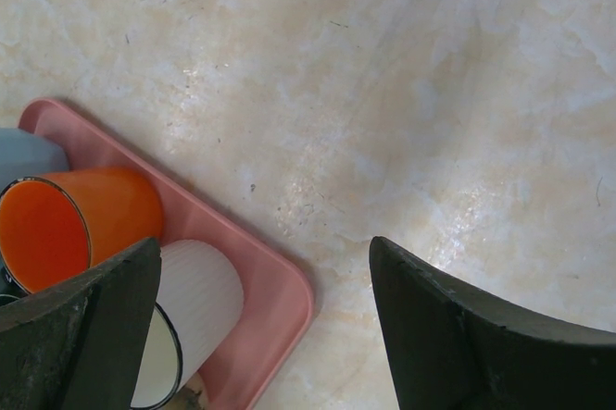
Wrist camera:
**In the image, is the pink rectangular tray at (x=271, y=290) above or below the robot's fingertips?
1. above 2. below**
2

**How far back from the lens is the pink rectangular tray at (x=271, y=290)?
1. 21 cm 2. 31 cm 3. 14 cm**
2

